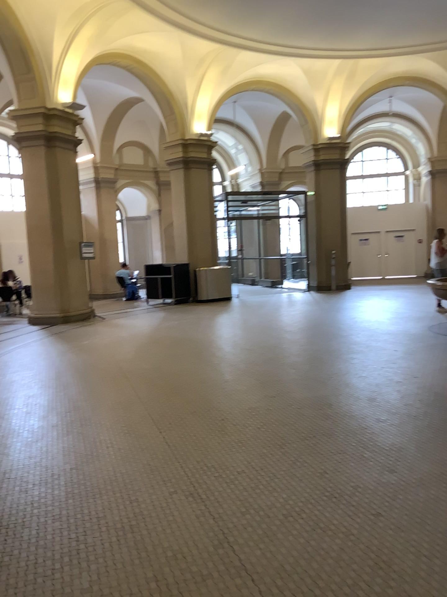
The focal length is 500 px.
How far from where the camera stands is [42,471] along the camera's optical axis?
3.36 m

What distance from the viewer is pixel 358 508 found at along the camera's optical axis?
270cm

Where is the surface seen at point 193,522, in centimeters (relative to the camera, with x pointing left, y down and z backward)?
(17, 119, -263)

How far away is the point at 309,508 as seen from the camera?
8.92 ft

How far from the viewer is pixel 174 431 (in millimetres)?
3977

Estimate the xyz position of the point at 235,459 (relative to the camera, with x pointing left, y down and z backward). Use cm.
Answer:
(-7, 111, -339)

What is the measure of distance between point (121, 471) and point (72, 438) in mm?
823

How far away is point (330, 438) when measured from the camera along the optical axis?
12.1 ft

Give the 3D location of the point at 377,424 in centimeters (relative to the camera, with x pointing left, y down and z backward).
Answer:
(-121, 101, -392)

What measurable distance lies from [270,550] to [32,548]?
1.18 meters

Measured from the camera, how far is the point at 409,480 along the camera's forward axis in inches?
118

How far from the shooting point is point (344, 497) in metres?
2.83

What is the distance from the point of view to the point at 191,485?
3.05 meters

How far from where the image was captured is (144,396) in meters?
4.95

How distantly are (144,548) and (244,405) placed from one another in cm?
219
